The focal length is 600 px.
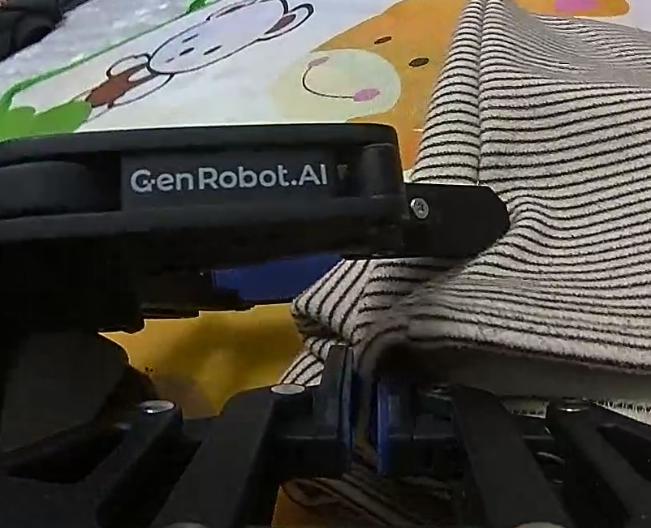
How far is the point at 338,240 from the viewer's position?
0.345 ft

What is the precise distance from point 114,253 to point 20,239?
0.016 meters

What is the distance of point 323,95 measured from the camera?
15.86 inches

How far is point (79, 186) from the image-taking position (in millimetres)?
89

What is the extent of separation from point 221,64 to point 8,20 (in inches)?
33.19

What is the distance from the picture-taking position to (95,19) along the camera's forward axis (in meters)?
1.041

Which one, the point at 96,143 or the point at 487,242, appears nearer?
the point at 96,143

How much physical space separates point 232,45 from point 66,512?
0.571m

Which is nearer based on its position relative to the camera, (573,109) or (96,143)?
(96,143)

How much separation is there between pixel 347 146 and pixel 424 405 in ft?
0.151

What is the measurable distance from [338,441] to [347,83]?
0.352 metres

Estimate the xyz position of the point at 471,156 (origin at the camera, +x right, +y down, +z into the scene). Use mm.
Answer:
(38, -28, 153)

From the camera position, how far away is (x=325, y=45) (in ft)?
1.592

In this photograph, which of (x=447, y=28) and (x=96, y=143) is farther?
(x=447, y=28)

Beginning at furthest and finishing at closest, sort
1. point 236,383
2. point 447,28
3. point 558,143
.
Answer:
point 447,28, point 236,383, point 558,143

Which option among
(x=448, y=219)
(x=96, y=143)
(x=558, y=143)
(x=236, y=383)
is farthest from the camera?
(x=236, y=383)

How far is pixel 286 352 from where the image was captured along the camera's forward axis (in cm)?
22.9

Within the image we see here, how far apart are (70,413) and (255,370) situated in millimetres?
105

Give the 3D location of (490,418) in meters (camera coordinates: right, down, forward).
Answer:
(0.024, 0.023, 0.085)

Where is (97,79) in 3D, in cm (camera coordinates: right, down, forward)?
(-26.3, -20.6, 63.3)

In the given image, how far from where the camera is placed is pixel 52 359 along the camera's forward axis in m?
0.127

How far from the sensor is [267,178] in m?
0.097

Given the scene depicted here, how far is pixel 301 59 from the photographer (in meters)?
0.473
